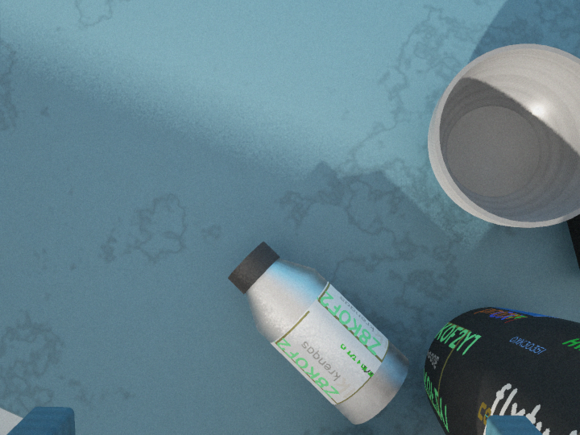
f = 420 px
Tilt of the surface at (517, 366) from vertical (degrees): 2
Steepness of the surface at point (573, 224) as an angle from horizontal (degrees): 90
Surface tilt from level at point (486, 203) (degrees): 48
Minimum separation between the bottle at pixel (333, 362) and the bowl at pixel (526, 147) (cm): 8.2
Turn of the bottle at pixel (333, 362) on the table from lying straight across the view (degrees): 44
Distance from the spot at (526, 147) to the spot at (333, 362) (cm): 17.9
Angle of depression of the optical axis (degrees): 86
